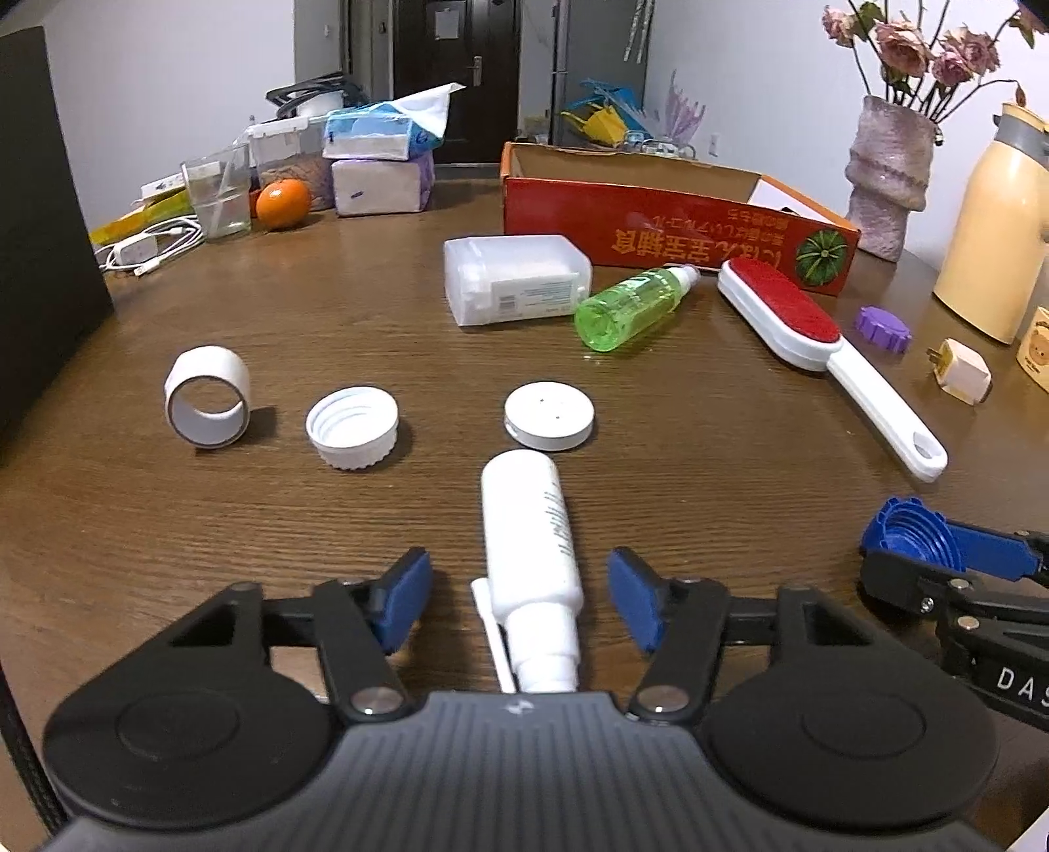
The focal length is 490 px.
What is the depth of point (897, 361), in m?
0.30
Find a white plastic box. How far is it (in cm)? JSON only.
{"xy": [497, 279], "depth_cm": 27.1}
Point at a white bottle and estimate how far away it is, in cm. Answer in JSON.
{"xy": [533, 575], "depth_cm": 13.9}
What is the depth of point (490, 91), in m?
3.71
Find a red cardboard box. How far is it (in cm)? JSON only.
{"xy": [642, 211], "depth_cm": 34.1}
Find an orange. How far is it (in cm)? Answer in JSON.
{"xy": [282, 205], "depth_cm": 44.2}
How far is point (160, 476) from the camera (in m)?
0.19
